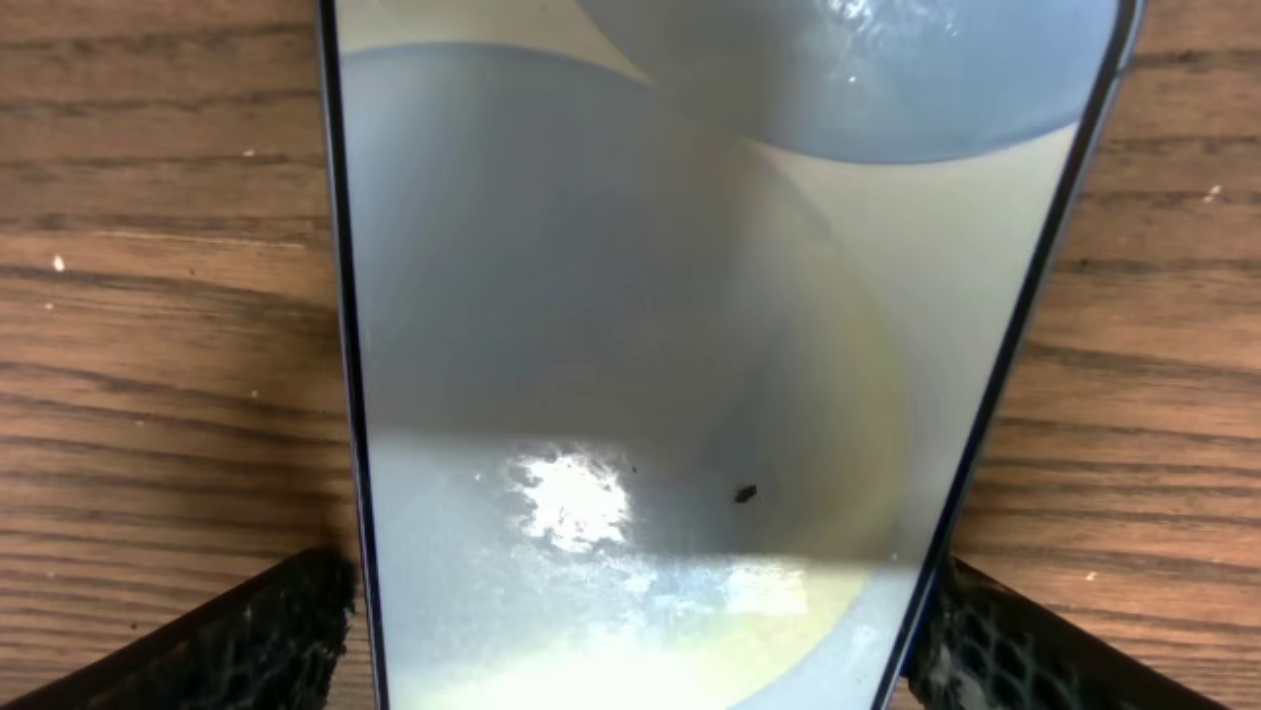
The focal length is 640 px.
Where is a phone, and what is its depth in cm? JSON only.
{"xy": [702, 206], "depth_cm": 7.1}
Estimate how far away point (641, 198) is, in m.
0.070
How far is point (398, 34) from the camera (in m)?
0.063
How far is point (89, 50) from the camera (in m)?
0.066
